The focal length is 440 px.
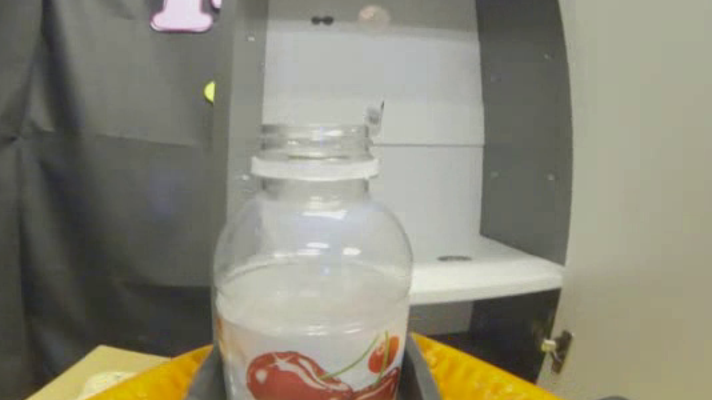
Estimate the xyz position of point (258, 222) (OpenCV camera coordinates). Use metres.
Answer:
(-0.027, 0.007, 0.117)

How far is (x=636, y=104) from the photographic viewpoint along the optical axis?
0.326 m

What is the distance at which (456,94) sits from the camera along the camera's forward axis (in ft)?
2.309

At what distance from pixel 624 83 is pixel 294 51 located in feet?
1.699

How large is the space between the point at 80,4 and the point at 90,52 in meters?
0.208

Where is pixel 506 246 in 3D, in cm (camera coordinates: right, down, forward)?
(23.4, 8.8, 63.7)

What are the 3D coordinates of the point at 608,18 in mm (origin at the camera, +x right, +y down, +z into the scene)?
(268, -190, 344)

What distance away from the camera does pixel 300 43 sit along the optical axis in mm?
664

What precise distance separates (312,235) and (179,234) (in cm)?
105.2

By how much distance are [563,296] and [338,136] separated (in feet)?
1.440

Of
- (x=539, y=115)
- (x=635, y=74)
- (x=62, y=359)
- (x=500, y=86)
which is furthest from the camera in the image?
(x=62, y=359)

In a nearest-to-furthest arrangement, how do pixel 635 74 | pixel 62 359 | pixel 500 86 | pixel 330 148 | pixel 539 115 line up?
1. pixel 330 148
2. pixel 635 74
3. pixel 539 115
4. pixel 500 86
5. pixel 62 359

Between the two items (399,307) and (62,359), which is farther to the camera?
(62,359)

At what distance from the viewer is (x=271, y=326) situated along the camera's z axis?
10.8 cm

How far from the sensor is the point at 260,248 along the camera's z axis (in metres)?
0.113

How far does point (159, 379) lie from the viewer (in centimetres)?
11.7

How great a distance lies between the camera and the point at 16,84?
0.882 meters

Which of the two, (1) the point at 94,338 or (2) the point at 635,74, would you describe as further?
(1) the point at 94,338

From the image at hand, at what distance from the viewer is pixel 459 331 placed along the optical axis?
0.742m

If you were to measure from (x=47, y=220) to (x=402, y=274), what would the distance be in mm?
1199

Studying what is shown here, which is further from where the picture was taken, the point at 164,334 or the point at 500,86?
the point at 164,334

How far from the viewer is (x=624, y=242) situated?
13.84 inches

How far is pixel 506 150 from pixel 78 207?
105.2 centimetres
